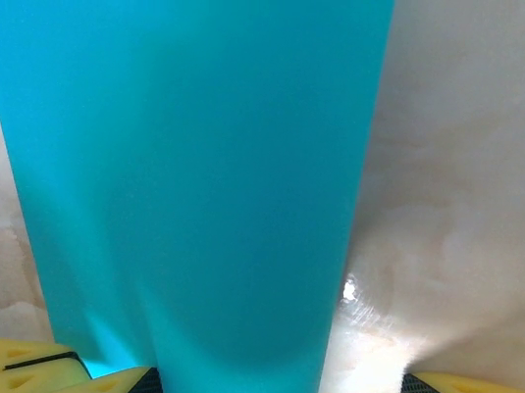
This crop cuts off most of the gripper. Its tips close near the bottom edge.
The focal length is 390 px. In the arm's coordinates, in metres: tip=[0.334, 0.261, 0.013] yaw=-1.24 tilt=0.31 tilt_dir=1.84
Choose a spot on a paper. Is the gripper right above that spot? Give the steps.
Paper: pixel (186, 196)
Where the gripper would land: (288, 381)
Gap right in the picture ≈ -0.022 m
Gap up in the picture ≈ 0.046 m
Picture right, in the arm's axes = (cos(yaw), sin(yaw)) = (cos(-1.24), sin(-1.24)) = (0.325, -0.946)
Picture up, in the arm's axes = (-sin(yaw), cos(yaw)) = (0.946, 0.325)
Move = gap right × picture right + gap up × picture up = -0.022 × (0.325, -0.946) + 0.046 × (0.946, 0.325) = (0.036, 0.036) m
Goal = tip + move = (0.334, 0.261) + (0.036, 0.036) = (0.370, 0.297) m
Length of the move = √(0.036² + 0.036²) = 0.051 m
Lined up (within 0.02 m)? 0.051 ≥ 0.02, so no
